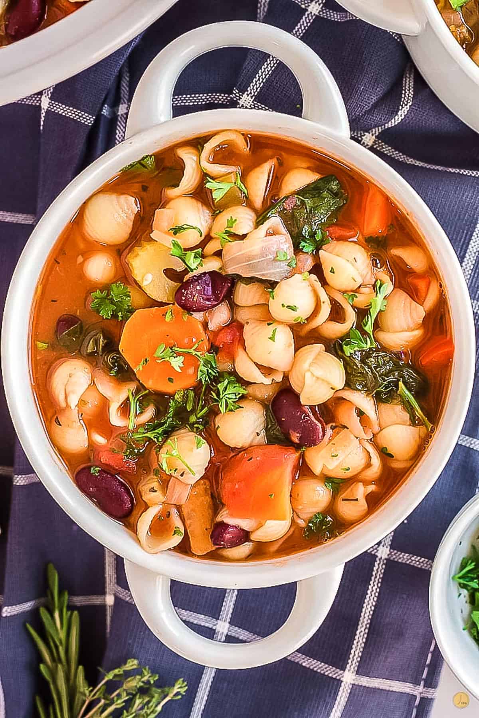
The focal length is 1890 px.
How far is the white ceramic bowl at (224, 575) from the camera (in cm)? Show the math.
Endpoints: (130, 105), (423, 500)
True span ~ 13.4 cm
Apparent span = sqrt((423 - 130)**2 + (500 - 105)**2) = 492 px
Depth = focal length * true span / apparent span = 1890 * 13.4 / 492 = 51.5 cm
